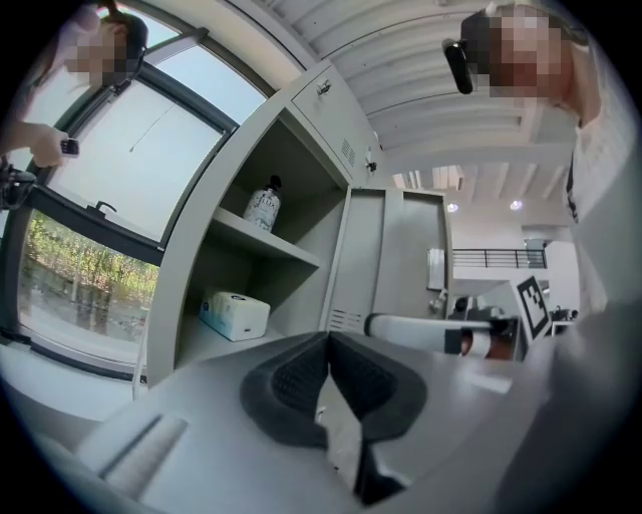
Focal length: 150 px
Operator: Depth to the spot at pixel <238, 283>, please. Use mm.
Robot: about 526 mm
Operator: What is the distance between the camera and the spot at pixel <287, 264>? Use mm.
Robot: about 445 mm
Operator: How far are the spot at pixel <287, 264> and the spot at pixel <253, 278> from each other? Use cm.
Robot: about 19.4 cm
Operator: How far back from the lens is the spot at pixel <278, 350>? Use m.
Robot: about 0.073 m
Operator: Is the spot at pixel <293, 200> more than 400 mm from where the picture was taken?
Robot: yes
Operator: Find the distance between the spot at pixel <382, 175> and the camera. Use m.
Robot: about 0.636 m
